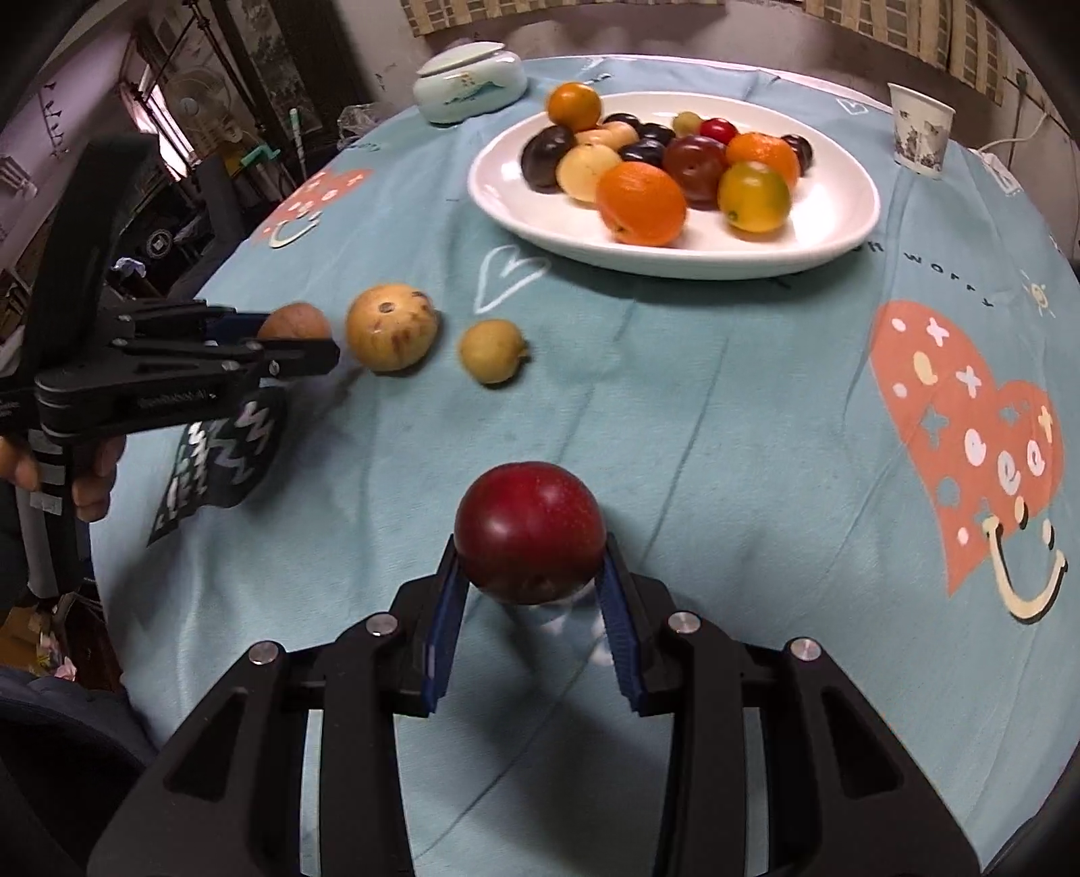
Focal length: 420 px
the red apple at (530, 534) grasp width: 0.039 meters.
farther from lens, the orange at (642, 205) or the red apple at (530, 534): The orange.
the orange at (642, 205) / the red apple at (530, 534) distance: 0.147 meters.
